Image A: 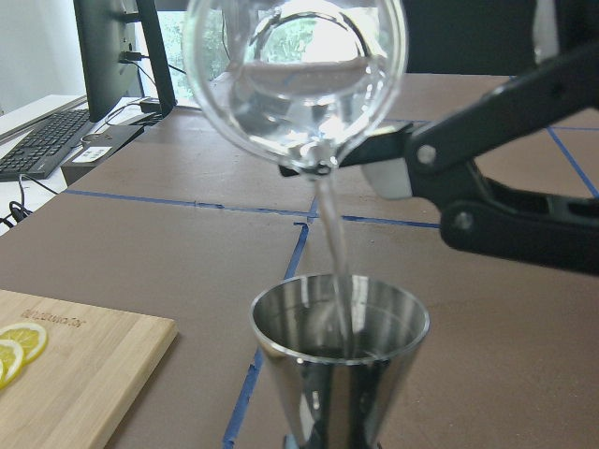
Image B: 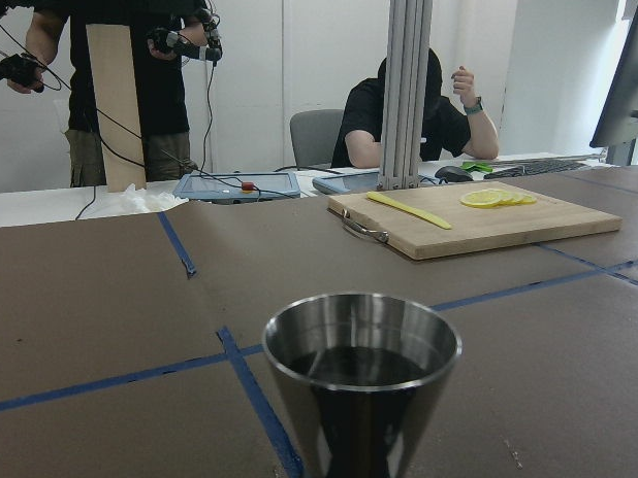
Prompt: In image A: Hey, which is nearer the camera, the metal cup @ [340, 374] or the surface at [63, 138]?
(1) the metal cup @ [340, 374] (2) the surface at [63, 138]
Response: 1

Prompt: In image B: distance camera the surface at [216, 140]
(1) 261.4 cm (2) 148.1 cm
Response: 1

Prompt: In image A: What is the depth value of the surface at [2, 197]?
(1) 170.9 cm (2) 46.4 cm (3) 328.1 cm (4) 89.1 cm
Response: 4

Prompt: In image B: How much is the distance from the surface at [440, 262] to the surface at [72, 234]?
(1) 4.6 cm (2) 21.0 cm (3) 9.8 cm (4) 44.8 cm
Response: 4

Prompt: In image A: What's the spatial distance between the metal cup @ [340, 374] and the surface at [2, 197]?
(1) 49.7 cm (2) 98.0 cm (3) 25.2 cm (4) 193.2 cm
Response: 2

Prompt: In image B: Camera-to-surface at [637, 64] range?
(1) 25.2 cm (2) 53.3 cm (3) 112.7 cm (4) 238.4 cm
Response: 3

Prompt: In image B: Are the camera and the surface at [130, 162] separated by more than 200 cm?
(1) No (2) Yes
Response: 1

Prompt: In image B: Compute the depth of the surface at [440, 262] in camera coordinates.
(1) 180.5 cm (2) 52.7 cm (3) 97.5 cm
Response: 2

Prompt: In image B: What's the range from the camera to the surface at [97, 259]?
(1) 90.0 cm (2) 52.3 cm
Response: 2

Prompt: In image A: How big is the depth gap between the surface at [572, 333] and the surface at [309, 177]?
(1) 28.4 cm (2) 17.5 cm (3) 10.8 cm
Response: 1

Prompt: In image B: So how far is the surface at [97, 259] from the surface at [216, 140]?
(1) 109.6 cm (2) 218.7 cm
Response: 2

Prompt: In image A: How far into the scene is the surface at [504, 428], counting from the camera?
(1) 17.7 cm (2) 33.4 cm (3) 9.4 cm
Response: 2

